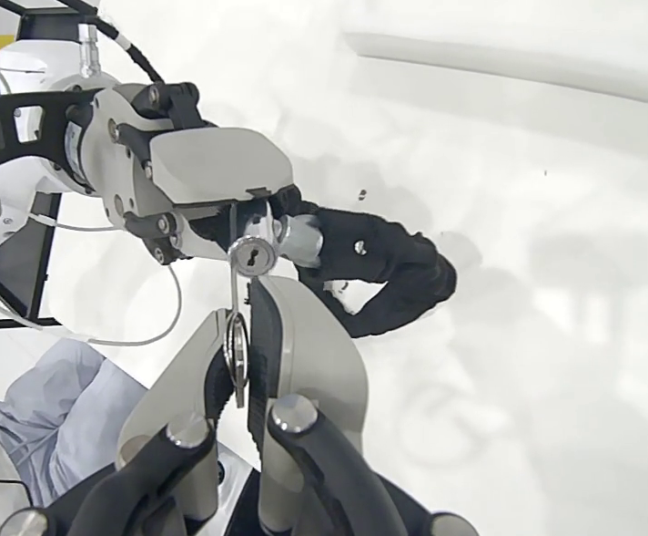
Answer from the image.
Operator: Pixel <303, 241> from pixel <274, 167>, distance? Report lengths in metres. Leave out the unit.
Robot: 0.037
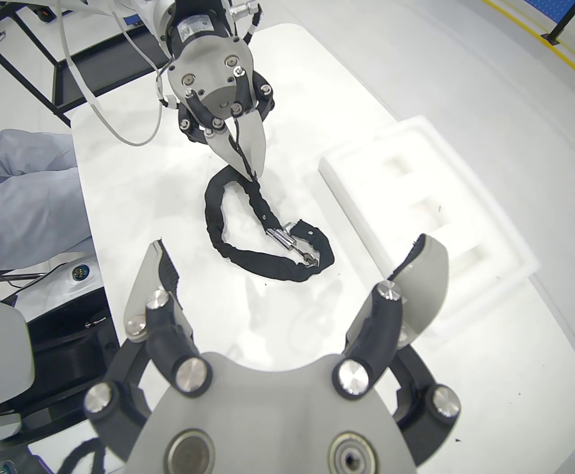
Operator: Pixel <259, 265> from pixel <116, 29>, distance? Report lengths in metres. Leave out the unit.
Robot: 2.588
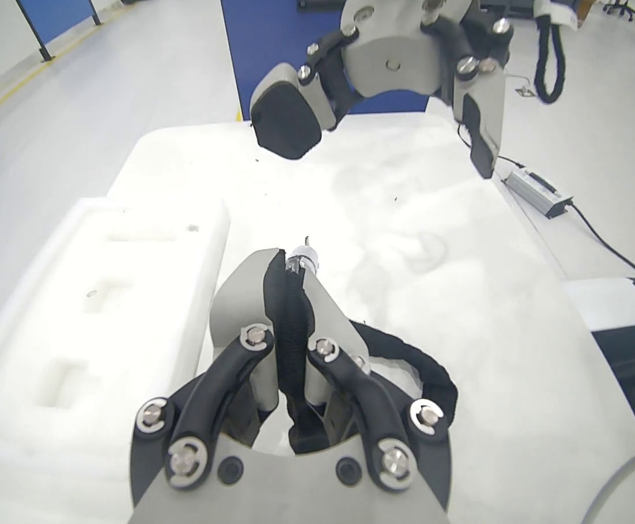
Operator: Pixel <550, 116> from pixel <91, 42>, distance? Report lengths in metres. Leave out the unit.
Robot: 4.773
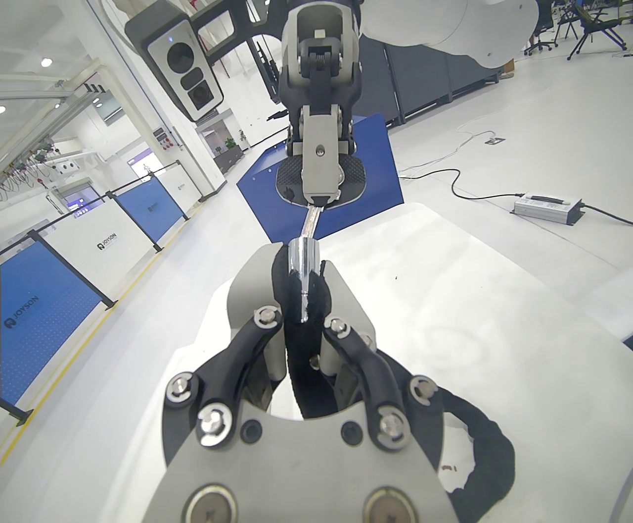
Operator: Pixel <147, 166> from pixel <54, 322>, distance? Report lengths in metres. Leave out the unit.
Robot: 4.304
